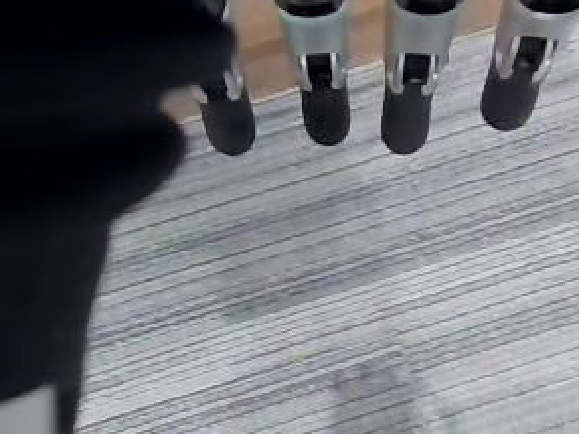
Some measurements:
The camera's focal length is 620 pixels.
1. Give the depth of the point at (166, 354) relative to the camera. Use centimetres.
57.4 cm or so.
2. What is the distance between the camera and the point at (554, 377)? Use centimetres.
Its depth is about 50.1 cm.
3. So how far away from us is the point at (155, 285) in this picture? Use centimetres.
59.8 cm or so.
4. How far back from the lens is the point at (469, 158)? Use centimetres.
Roughly 57.6 cm.
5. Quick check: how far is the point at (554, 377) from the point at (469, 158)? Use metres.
About 0.207 m apart.
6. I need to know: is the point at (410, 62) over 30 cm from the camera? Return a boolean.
false
